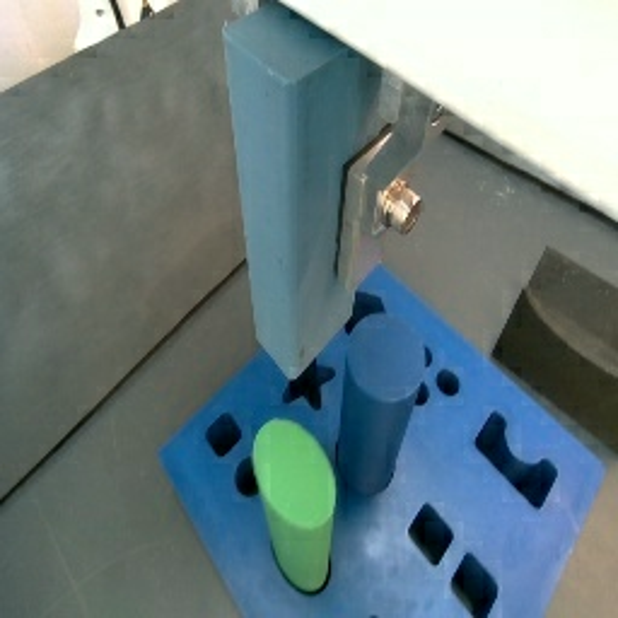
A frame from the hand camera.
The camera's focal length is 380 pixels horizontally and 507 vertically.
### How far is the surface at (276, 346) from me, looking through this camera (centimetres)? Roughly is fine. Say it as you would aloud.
Sixteen centimetres.

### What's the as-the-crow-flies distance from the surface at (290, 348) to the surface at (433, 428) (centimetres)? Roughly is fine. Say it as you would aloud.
Seventeen centimetres.

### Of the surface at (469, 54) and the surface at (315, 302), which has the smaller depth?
The surface at (469, 54).

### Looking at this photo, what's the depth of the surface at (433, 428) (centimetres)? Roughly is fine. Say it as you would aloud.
Twenty-eight centimetres.

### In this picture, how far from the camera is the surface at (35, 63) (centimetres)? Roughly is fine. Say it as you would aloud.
Sixty-seven centimetres.

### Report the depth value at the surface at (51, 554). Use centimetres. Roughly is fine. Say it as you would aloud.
Twenty-nine centimetres.

